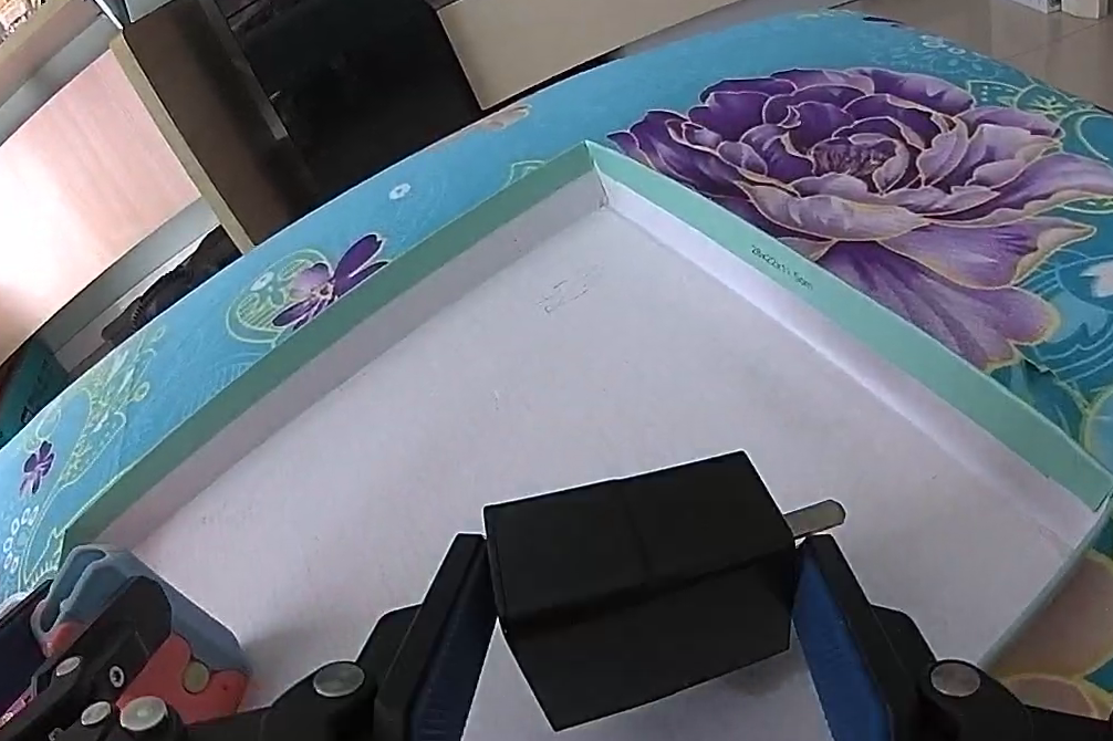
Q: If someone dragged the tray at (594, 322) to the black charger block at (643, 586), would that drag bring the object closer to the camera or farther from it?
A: closer
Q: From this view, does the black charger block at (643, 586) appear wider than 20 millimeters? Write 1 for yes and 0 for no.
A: 1
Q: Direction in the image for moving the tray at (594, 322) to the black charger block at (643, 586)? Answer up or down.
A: down
